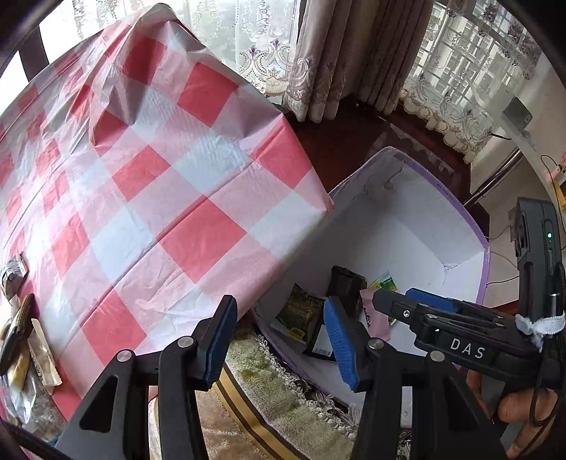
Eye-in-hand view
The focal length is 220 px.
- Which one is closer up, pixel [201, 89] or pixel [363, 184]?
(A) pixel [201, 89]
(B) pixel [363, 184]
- (A)
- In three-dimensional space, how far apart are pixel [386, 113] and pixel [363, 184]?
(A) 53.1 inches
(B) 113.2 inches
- (A)
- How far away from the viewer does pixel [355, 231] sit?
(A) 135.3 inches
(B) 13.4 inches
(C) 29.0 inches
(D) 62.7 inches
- (B)
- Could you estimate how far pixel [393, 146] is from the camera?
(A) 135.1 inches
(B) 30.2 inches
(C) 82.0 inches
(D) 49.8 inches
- (D)
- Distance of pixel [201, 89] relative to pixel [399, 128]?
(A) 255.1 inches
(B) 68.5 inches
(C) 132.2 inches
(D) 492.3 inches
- (B)
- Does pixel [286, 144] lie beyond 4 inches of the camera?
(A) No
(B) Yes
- (B)
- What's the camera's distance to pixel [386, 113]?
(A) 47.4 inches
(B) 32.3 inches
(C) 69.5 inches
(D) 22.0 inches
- (A)
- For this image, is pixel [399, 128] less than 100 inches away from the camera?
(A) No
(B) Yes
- (B)
